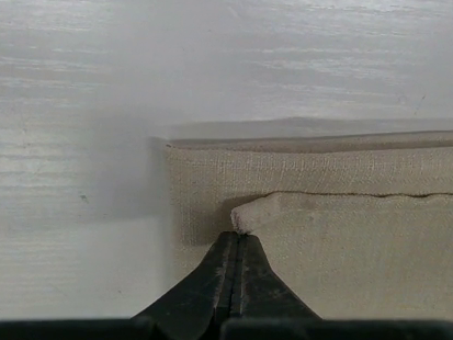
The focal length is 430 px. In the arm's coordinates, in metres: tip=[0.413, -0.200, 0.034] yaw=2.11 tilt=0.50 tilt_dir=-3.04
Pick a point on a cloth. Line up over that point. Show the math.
Cloth: pixel (396, 226)
Where the gripper would land: (234, 228)
Offset right in the image ≈ 0.067 m
Offset up in the image ≈ -0.007 m
Image right, in the arm's axes = (cos(yaw), sin(yaw)) = (cos(2.11), sin(2.11)) = (-0.513, 0.858)
Image up, in the arm's axes = (-sin(yaw), cos(yaw)) = (-0.858, -0.513)
Move = offset right · image right + offset up · image up = 0.067 · (-0.513, 0.858) + (-0.007) · (-0.858, -0.513) = (-0.028, 0.061) m
Target = tip + move = (0.413, -0.200) + (-0.028, 0.061) = (0.385, -0.139) m
Distance to move = √((-0.028)² + 0.061²) = 0.067 m
Lined up before moving (within 0.02 m)? 0.067 ≥ 0.02, so no
